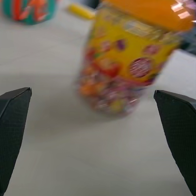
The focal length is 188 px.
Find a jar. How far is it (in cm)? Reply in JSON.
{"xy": [131, 47], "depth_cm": 25.4}
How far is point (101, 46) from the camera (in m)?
0.286
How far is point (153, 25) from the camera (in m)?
0.229
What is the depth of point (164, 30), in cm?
22.8
